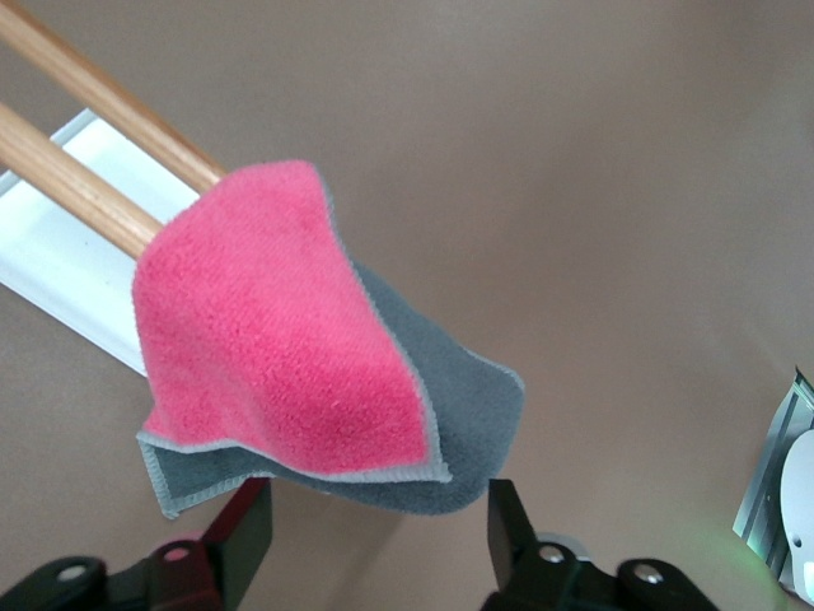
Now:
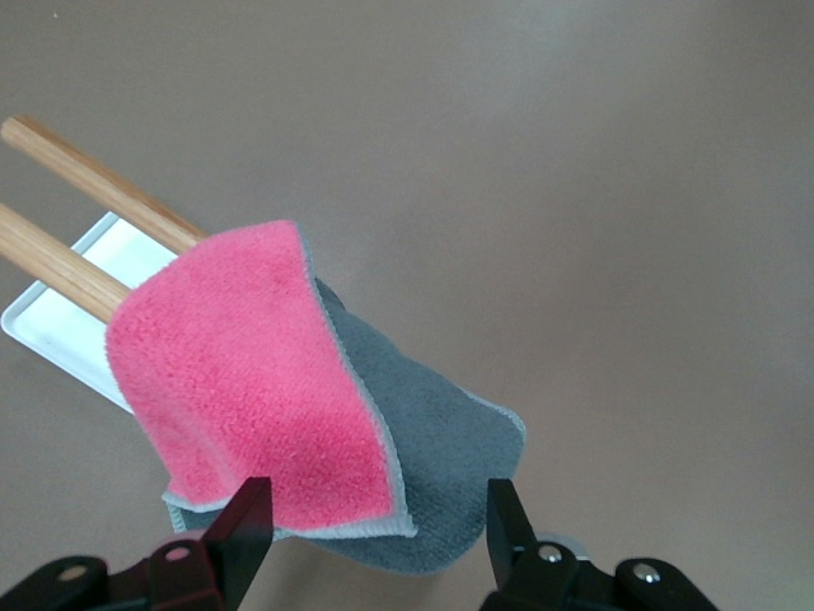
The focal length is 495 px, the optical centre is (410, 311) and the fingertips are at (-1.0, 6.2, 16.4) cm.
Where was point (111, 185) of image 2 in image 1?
[117, 97]
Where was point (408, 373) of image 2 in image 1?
[424, 329]
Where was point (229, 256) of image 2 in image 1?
[259, 195]
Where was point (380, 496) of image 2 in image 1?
[415, 444]
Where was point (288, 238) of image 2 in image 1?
[310, 182]
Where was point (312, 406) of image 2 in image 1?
[356, 357]
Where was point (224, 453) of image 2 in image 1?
[260, 399]
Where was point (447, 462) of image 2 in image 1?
[466, 415]
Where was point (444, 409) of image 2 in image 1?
[455, 365]
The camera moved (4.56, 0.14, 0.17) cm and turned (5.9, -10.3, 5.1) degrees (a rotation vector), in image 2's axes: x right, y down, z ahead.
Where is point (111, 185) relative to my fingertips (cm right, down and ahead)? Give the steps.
Same point in image 1: (117, 97)
Lens distortion: small
Without the rotation = (117, 97) rotated by (-5.9, 10.3, -5.1) degrees = (221, 190)
Parallax in x = 221 - 111 = 110 px
Pixels from centre = 221 - 410 = -189 px
Depth = (focal length · move right - pixels from centre · move ahead) / parallax = (495 · 4.56 - (-189) · 0.17) / 110 = (2257.2 - (-32.13)) / 110 = 2289.33 / 110 = 20.8 cm
Right of the camera ≈ -12.8 cm
Down from the camera ≈ -5.4 cm
Offset = (right, down, depth) - fingertips = (-12.8, -5.4, 20.8) - (-1.0, 6.2, 16.4) = (-11.8, -11.6, 4.4) cm
Is that point where the fingertips would close? no
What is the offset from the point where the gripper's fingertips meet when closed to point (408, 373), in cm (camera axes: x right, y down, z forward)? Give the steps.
Same point in image 1: (424, 329)
Lens distortion: small
Without the rotation = (424, 329) rotated by (-5.9, 10.3, -5.1) degrees = (519, 376)
Parallax in x = 519 - 408 = 111 px
Pixels from centre = 519 - 410 = 109 px
Depth = (focal length · move right - pixels from centre · move ahead) / parallax = (495 · 4.56 - 109 · 0.17) / 111 = (2257.2 - 18.53) / 111 = 2238.67 / 111 = 20.2 cm
Right of the camera = (x - centre x) · depth / focal length = (408 - 410) · 20.2 / 495 = -0.1 cm
Down from the camera = (y - centre y) · depth / focal length = (373 - 311) · 20.2 / 495 = 2.5 cm
Offset = (right, down, depth) - fingertips = (-0.1, 2.5, 20.2) - (-1.0, 6.2, 16.4) = (0.9, -3.7, 3.8) cm
Is that point where the fingertips would close? no
